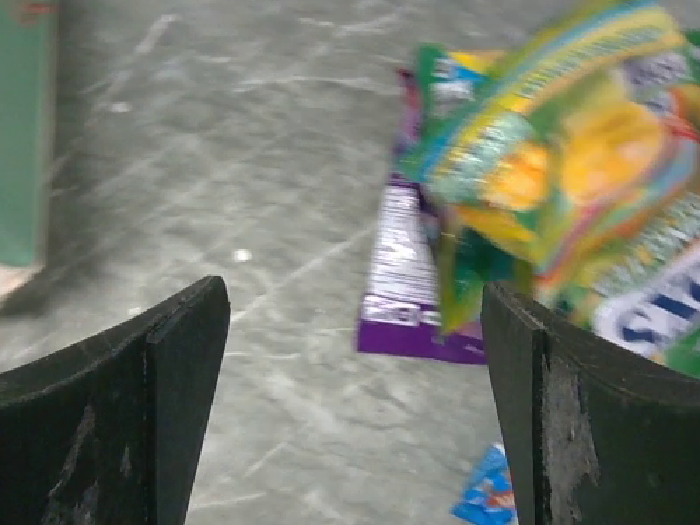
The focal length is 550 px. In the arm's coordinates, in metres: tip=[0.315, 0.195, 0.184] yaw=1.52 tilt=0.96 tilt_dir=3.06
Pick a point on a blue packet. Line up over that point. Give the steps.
Blue packet: pixel (485, 506)
Going straight down, the gripper lands at: (355, 272)
Error right in the image ≈ 0.072 m
Error up in the image ≈ -0.128 m
Image right, in the arm's axes = (cos(yaw), sin(yaw)) = (cos(1.52), sin(1.52)) = (0.051, 0.999)
Image up, in the arm's axes = (-sin(yaw), cos(yaw)) = (-0.999, 0.051)
Move = error right * image right + error up * image up = 0.072 * (0.051, 0.999) + (-0.128) * (-0.999, 0.051) = (0.132, 0.065) m
Goal = tip + move = (0.315, 0.195) + (0.132, 0.065) = (0.447, 0.260) m
Length of the move = sqrt(0.132^2 + 0.065^2) = 0.147 m
Lined up already (within 0.02 m)? 0.147 >= 0.02, so no
